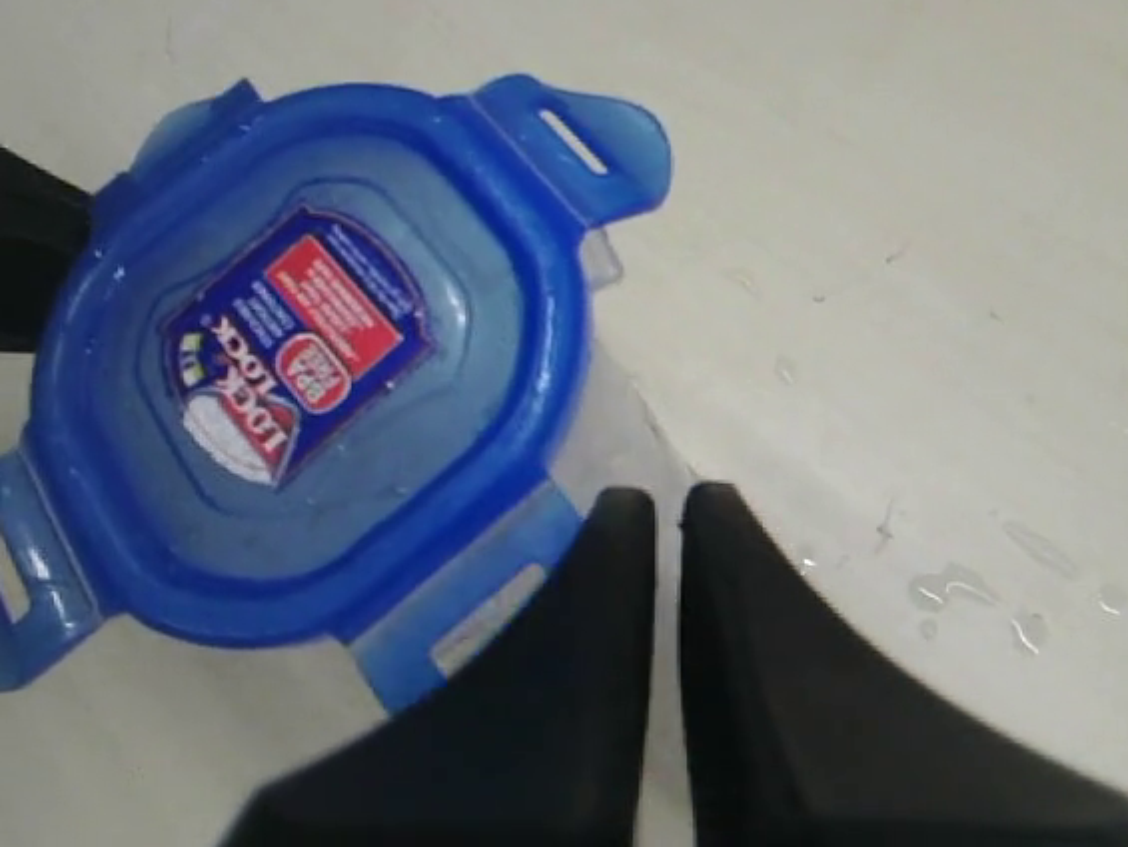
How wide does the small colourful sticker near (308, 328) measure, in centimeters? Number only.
4.0
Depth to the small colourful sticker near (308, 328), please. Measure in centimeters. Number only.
14.7
